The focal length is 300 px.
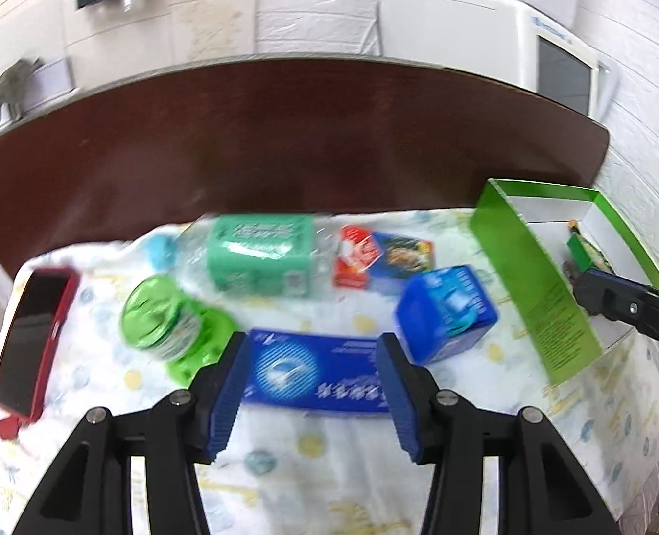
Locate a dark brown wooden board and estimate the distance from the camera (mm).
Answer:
[278,140], 214 mm

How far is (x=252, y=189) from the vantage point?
0.794 feet

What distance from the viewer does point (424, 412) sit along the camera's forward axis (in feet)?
0.240

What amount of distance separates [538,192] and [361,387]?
320mm

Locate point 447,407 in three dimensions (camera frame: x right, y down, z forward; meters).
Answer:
(0.033, 0.038, 0.071)

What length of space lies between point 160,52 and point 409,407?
0.775m

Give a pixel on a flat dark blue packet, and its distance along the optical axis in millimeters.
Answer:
(317, 375), 187 millimeters

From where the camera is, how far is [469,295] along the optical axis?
19.3cm

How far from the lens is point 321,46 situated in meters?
0.582

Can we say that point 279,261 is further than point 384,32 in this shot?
No

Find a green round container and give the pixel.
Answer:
(160, 321)

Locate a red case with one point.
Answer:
(35, 336)

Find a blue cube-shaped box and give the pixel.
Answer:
(447, 316)

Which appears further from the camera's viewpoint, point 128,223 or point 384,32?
point 384,32

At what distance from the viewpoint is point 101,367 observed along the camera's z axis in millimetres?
182

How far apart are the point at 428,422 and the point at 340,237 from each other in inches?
8.34

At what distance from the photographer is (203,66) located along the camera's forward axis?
0.155 m

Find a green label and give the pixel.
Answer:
[258, 252]

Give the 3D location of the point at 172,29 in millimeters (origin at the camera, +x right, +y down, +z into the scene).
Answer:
(-343, -531, 438)

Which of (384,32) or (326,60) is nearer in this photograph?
(326,60)

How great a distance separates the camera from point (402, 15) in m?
0.409

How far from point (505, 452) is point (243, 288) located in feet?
0.658

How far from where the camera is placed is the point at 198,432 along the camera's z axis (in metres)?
0.064
